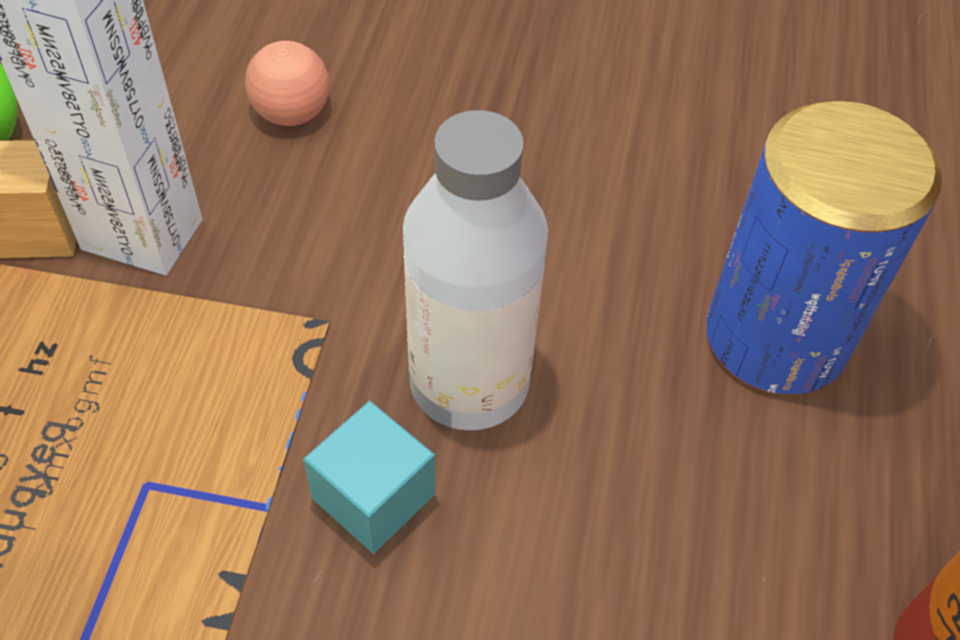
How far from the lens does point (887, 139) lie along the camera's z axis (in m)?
0.418

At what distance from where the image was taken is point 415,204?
0.404 m

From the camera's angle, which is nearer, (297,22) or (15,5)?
(15,5)

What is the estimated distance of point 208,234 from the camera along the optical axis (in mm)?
539

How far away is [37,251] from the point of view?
20.53 inches

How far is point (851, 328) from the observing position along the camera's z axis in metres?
0.453

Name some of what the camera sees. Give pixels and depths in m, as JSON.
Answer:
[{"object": "cube", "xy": [371, 476], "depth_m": 0.426}, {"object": "can", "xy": [819, 243], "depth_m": 0.409}]

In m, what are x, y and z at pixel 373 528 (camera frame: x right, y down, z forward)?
(-0.041, 0.081, 0.428)

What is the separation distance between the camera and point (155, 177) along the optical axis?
19.10 inches

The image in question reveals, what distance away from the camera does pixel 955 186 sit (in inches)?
22.50

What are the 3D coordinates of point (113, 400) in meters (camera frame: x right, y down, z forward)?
(-0.160, 0.035, 0.481)

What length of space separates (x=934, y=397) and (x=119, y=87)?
1.228ft

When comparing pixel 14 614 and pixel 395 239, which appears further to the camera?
pixel 395 239

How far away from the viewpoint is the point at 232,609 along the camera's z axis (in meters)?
0.429

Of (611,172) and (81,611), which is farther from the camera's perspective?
(611,172)

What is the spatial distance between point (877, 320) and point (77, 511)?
0.367 metres

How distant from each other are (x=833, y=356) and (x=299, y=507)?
234 millimetres

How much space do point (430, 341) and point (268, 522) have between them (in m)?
0.102
